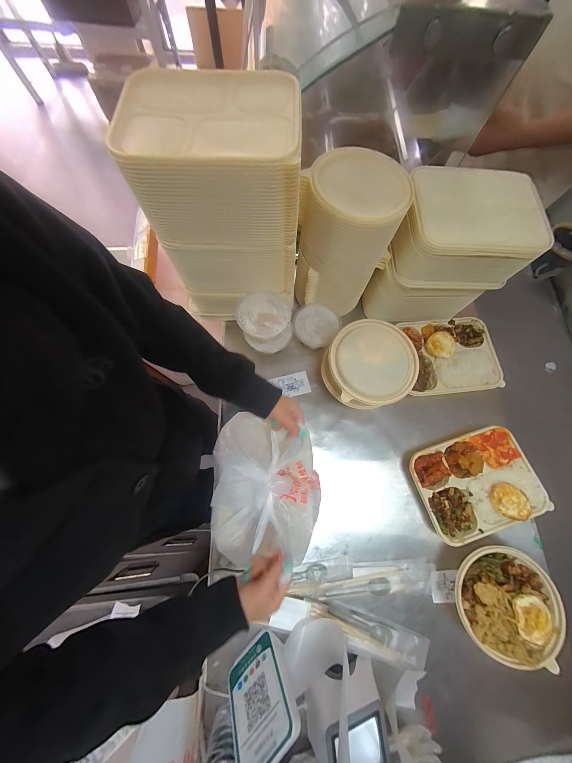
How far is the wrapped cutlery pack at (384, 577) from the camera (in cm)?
49.0
